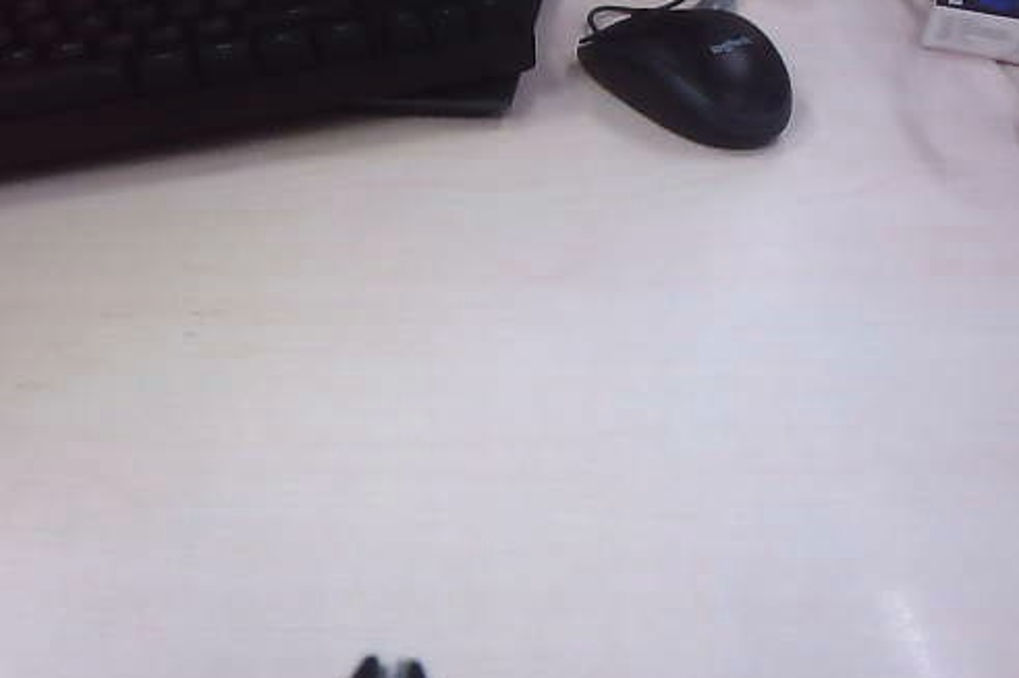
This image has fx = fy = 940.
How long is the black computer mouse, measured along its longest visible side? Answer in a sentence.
My estimate is 85 millimetres.
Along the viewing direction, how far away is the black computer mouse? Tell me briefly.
Looks like 384 millimetres.
